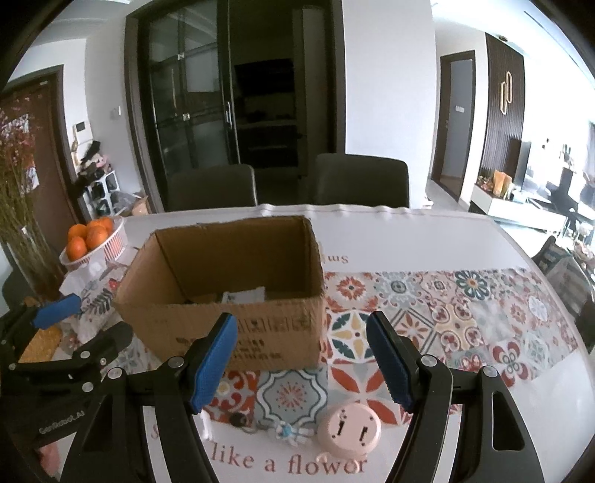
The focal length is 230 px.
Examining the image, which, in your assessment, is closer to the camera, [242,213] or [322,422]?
[322,422]

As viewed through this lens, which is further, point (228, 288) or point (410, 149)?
point (410, 149)

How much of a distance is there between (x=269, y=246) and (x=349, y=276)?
17.9 centimetres

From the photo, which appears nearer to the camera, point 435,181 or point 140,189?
point 140,189

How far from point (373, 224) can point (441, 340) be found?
35.8cm

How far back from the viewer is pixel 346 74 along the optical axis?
100.8 cm

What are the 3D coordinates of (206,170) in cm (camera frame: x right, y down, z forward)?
(-32.9, -29.7, 71.2)

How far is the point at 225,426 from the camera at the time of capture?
0.215 m

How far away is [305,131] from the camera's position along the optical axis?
1.467m

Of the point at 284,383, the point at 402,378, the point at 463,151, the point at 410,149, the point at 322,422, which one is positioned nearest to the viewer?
the point at 402,378

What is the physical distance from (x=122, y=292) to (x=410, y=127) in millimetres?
1588

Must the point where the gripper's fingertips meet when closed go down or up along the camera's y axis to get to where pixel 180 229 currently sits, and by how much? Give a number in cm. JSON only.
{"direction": "up", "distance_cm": 7.4}

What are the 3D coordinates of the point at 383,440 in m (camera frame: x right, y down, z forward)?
(0.098, 0.220, 0.194)

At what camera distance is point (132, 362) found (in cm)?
27.2

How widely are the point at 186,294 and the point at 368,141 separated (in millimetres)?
1349

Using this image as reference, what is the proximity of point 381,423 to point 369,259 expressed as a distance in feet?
1.066

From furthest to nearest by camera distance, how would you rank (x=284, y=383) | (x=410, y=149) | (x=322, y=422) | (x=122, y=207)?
1. (x=122, y=207)
2. (x=410, y=149)
3. (x=284, y=383)
4. (x=322, y=422)

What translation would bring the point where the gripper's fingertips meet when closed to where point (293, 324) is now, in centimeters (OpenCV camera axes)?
(-0.8, 2.7, 7.6)

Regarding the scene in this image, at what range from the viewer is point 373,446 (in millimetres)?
171

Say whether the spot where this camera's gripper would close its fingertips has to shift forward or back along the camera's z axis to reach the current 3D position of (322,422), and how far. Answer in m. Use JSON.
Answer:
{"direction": "forward", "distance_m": 0.069}

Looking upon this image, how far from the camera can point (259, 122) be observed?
1427mm

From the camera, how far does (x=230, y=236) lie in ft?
1.015

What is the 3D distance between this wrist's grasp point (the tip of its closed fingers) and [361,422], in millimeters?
169

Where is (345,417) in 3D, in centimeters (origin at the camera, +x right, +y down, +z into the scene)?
(4.8, 17.4, 19.9)

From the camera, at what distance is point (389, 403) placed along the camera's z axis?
23.3cm

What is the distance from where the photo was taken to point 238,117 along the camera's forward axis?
1.376 m

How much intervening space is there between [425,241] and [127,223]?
0.980 metres
